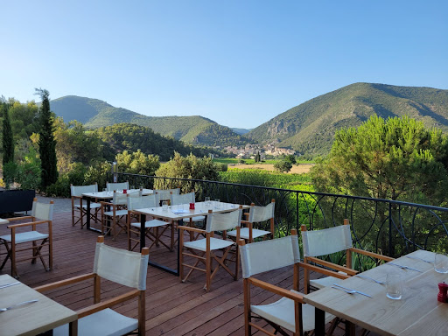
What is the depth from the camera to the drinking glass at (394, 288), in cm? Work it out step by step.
Edge pixels: (394, 272), (393, 300)
Physical size across the line of sight ~ 12.6 cm
Size in the image = sqrt((394 - 393)**2 + (300 - 272)**2) = 28 px
Focal length ~ 310 px
Distance = focal length * physical size / size in the image = 310 * 12.6 / 28 = 139.5 cm
